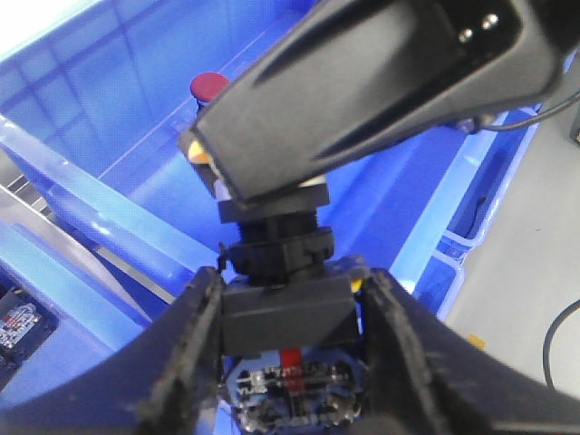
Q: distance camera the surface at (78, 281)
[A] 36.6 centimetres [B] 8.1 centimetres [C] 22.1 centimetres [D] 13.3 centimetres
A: C
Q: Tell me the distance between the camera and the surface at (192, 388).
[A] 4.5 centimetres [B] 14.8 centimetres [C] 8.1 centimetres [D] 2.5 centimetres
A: C
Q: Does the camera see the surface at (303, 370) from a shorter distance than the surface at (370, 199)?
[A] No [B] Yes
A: B
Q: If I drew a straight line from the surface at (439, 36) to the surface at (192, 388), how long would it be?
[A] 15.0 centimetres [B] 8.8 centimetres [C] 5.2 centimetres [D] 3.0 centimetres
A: B
